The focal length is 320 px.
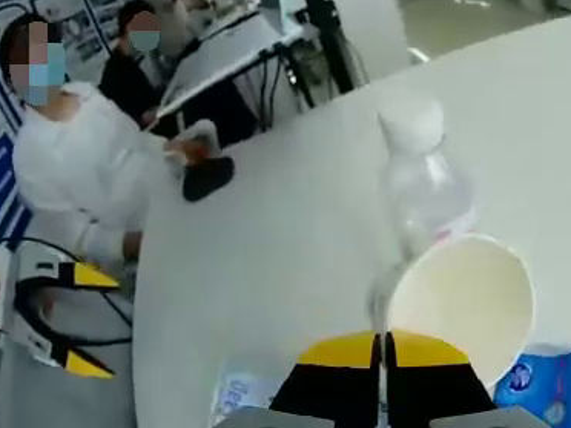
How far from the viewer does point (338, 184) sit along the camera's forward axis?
39.6 cm

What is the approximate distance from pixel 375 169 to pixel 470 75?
257 mm

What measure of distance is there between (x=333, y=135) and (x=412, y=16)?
329.2cm

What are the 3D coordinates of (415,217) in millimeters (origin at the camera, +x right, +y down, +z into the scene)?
(72, 2, 171)

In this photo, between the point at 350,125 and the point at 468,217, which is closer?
the point at 468,217

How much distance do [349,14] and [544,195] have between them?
5.912ft

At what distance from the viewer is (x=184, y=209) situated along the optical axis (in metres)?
0.515

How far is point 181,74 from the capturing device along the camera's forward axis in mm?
588

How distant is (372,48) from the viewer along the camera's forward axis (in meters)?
1.778

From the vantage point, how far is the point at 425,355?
83mm

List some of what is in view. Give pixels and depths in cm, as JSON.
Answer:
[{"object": "blue tissue pack", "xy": [564, 387], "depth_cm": 13.2}, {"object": "cup", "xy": [468, 293], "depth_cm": 11.6}]

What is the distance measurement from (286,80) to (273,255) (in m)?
1.555

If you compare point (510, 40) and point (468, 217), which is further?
point (510, 40)

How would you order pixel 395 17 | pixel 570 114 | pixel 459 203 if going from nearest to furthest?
pixel 459 203, pixel 570 114, pixel 395 17

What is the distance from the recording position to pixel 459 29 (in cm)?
220.9

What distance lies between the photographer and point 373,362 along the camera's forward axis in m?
0.083

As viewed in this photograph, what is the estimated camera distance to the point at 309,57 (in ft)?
8.283

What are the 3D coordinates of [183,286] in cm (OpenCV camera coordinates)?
(-13.6, 9.3, 40.2)
